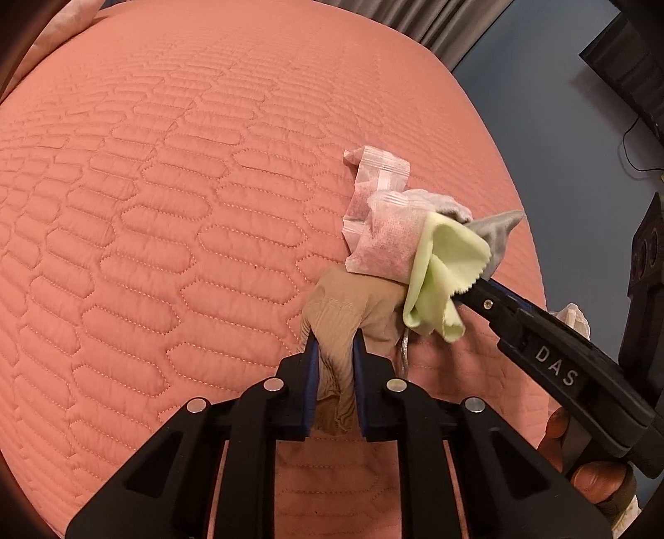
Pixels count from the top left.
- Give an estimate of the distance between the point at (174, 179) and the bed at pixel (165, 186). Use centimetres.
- 0.8 centimetres
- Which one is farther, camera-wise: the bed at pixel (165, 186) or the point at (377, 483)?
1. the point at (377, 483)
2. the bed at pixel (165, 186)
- 2.
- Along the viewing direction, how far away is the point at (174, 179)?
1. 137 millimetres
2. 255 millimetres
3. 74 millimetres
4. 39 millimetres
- 1.
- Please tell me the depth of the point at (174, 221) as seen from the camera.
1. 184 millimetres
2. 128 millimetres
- 2.
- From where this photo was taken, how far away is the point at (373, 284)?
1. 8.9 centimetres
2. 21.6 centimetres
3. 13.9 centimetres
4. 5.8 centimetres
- 3.
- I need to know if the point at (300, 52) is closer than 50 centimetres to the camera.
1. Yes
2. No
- 1.
